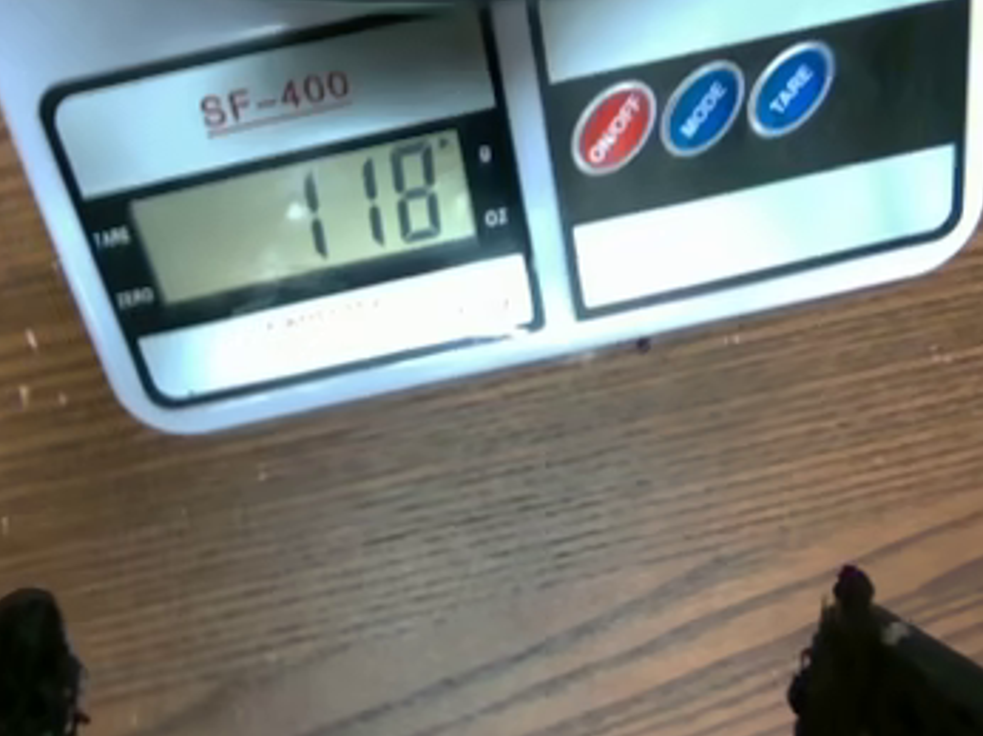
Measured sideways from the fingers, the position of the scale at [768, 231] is 0.05m right.
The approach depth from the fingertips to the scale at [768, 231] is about 0.08m.
